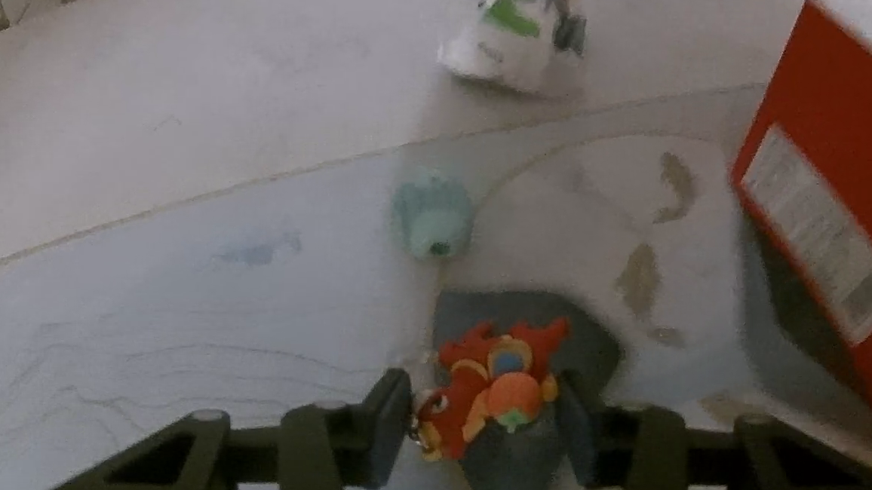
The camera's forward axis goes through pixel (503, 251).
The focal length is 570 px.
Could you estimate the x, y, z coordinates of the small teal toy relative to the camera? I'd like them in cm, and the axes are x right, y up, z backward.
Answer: (-2.0, 1.3, -20.3)
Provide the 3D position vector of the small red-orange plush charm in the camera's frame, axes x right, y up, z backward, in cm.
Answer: (0.1, -3.3, -13.5)
